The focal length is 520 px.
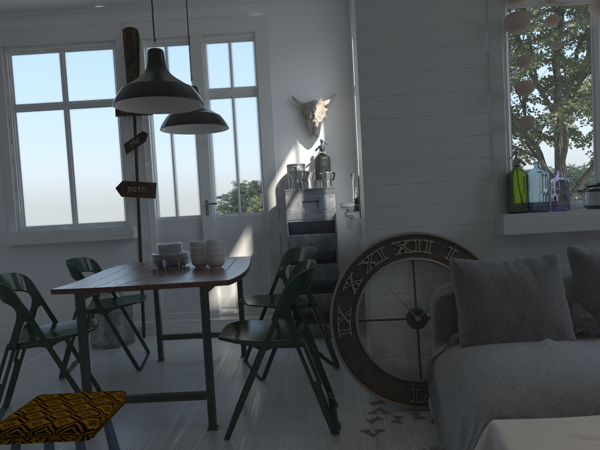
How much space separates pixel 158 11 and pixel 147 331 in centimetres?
357

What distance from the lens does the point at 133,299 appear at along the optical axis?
475 centimetres

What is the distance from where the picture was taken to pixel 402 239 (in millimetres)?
3460

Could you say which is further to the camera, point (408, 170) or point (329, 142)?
point (329, 142)

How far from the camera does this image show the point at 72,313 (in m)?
5.98

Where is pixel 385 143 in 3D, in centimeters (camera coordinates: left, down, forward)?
(-57, -61, 348)

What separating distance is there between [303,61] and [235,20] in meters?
0.87

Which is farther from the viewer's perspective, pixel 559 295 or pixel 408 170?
pixel 408 170

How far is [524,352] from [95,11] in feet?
18.3

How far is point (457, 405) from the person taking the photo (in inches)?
100

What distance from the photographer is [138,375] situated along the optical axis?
438 cm

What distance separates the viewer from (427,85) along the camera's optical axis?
3.46 meters

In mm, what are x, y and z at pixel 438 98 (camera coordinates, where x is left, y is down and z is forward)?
(-923, -908, 3461)

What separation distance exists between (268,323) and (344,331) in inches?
20.3

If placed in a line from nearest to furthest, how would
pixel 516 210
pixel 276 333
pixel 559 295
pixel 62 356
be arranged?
pixel 559 295
pixel 276 333
pixel 62 356
pixel 516 210

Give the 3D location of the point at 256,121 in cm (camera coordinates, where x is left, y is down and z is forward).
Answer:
(49, -128, 588)

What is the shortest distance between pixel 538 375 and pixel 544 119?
194 centimetres

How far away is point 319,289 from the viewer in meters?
5.50

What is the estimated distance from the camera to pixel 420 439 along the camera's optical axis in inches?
115

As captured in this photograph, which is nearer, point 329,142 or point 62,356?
point 62,356

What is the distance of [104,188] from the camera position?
19.5 ft

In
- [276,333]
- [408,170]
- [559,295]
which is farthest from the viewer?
[408,170]

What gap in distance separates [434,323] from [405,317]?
0.49m
